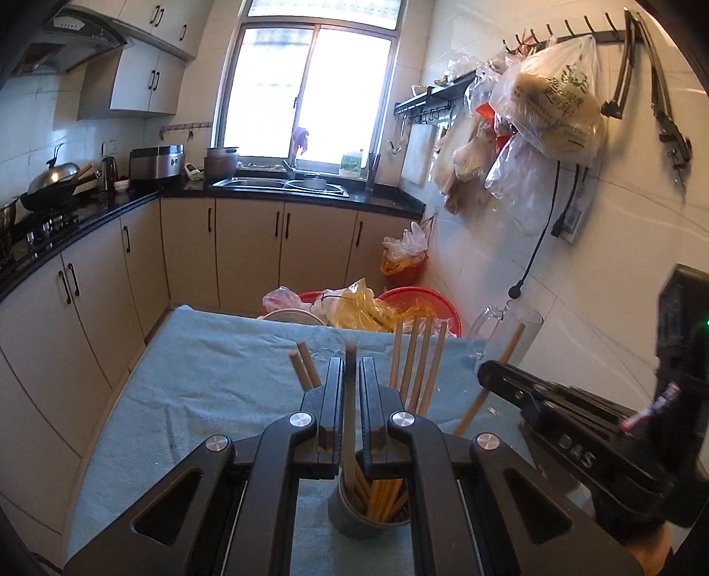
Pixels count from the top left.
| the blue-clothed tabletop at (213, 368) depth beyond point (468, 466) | 30.9cm |
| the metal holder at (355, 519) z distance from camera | 16.5cm |
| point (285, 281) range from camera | 148.9cm |
